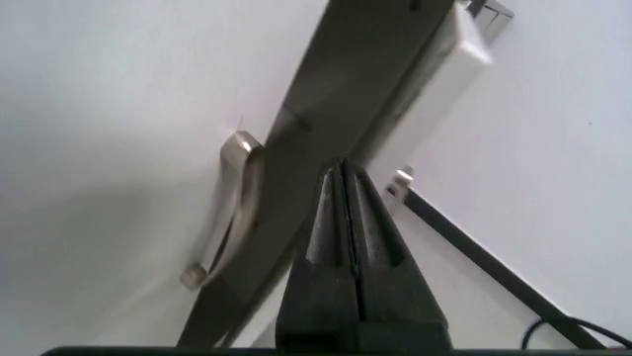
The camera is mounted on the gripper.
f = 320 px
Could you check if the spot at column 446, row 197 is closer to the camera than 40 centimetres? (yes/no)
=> no
